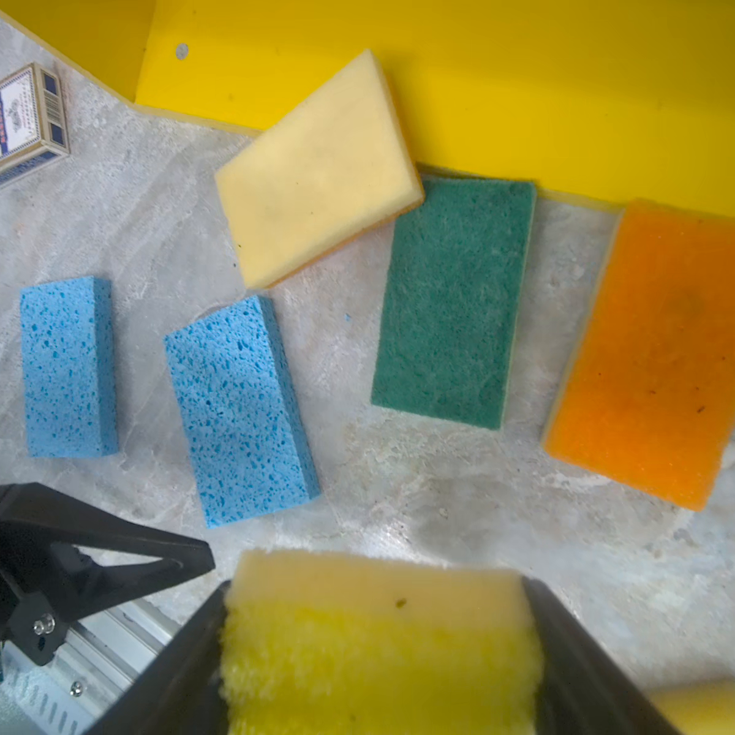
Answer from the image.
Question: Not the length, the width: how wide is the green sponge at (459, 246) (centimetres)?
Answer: Around 6.8 centimetres.

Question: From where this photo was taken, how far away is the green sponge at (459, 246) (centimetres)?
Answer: Around 21.0 centimetres.

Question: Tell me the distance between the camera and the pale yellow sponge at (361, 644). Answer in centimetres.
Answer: Around 7.5 centimetres.

